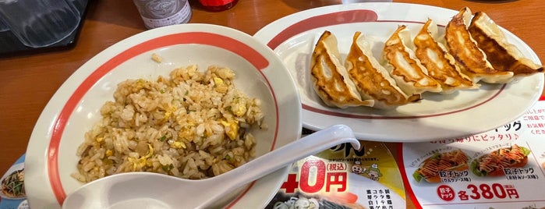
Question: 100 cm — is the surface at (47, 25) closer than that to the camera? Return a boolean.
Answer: True

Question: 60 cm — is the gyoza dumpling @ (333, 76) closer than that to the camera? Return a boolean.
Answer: True

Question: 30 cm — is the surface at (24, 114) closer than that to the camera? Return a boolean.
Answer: False

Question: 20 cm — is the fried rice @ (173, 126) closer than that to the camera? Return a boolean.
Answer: False

